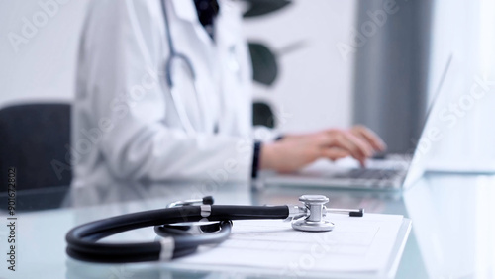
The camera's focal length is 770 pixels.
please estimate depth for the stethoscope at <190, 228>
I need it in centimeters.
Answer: Approx. 73.1cm
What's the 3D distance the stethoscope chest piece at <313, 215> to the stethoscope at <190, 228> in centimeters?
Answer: Approx. 12.4cm
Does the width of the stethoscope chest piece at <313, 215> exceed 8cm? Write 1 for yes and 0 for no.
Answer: 0
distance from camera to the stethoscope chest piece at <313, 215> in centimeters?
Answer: Approx. 76.5cm
